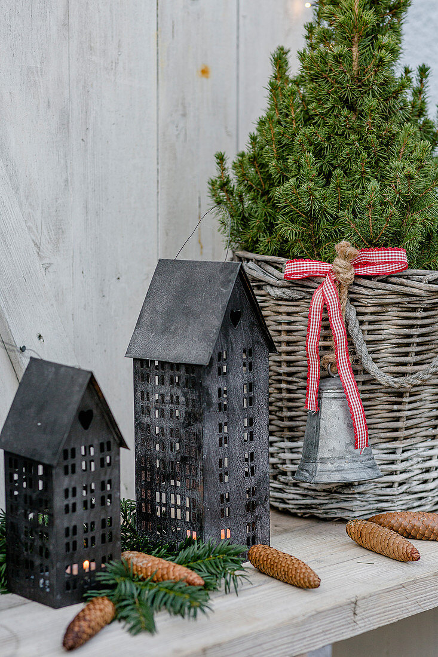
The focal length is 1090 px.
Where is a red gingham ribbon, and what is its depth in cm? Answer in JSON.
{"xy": [337, 325], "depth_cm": 151.0}
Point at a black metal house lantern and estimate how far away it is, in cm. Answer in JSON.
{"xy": [201, 406], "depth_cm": 137.1}
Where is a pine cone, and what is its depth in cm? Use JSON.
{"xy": [159, 569], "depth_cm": 130.8}
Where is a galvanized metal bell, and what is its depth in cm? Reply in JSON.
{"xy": [333, 442], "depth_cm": 152.3}
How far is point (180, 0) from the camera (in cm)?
174.3
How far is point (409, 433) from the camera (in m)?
1.60
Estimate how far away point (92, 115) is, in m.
1.65
